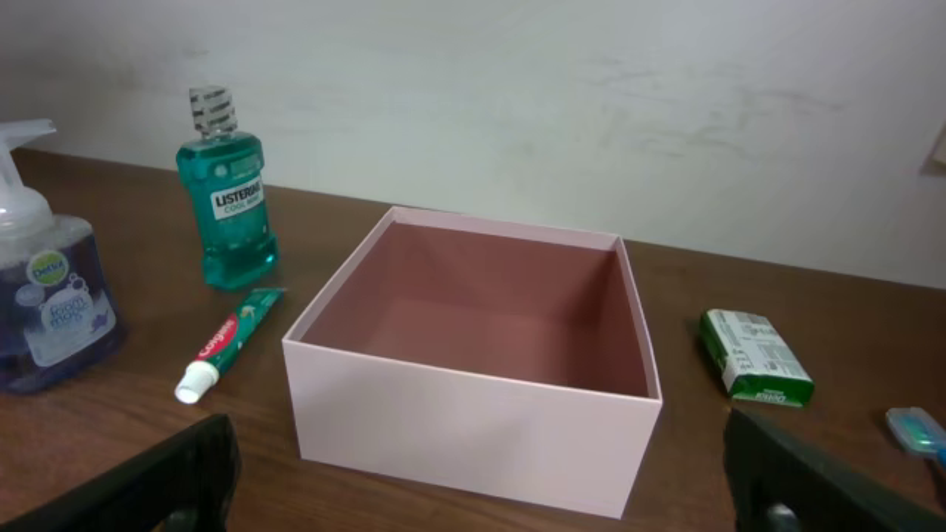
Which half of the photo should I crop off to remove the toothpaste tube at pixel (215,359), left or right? left
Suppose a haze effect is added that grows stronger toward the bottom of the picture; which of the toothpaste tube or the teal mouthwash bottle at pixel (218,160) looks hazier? the toothpaste tube
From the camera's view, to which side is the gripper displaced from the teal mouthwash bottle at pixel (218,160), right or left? right
